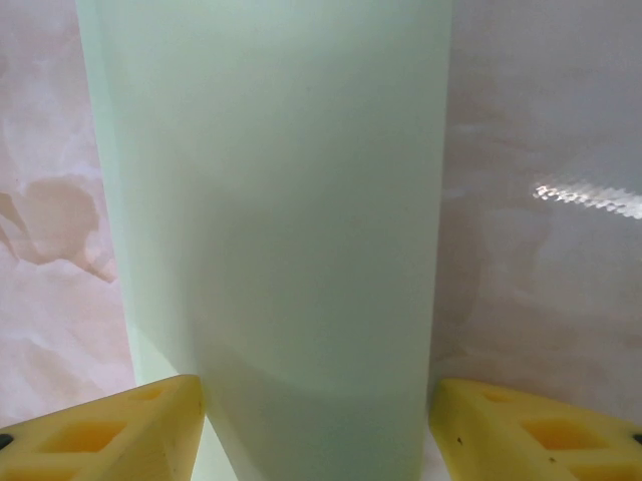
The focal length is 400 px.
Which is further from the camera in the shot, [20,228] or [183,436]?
[20,228]

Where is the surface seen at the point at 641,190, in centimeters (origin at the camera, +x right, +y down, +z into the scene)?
(5.6, -0.9, 6.8)

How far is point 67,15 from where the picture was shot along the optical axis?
0.090 metres

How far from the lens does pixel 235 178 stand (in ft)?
0.265

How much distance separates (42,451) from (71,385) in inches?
2.90

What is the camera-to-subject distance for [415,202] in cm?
7.7

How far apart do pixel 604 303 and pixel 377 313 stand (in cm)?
4.3

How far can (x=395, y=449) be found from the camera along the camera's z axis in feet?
0.296

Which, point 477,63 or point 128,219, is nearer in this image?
point 477,63

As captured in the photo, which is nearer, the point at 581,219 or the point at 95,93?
the point at 581,219

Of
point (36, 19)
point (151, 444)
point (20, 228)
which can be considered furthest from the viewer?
point (20, 228)

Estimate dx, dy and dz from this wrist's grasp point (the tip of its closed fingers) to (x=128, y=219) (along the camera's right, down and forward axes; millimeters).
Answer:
(-48, -41, 4)

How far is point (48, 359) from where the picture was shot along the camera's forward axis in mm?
125

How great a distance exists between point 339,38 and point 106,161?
65 millimetres

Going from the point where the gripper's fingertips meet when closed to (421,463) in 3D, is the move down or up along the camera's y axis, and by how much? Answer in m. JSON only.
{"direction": "down", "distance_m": 0.018}

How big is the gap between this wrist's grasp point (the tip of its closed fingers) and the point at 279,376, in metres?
0.013

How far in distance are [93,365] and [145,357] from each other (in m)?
0.024

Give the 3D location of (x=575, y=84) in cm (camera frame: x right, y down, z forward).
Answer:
(4.3, -2.7, 6.7)

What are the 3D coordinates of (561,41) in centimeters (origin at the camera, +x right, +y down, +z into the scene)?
(4.0, -3.4, 6.6)

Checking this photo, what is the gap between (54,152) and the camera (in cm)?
10.2

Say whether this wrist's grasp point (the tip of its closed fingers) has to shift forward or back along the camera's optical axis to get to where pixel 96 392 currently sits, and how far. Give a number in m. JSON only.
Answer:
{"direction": "forward", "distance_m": 0.029}

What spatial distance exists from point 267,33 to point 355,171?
30 mm

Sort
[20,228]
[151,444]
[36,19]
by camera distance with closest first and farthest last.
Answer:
[151,444], [36,19], [20,228]

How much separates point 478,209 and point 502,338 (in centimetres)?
2.8

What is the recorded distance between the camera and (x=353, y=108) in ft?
0.239

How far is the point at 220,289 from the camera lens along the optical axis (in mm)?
88

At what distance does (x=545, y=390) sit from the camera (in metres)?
0.082
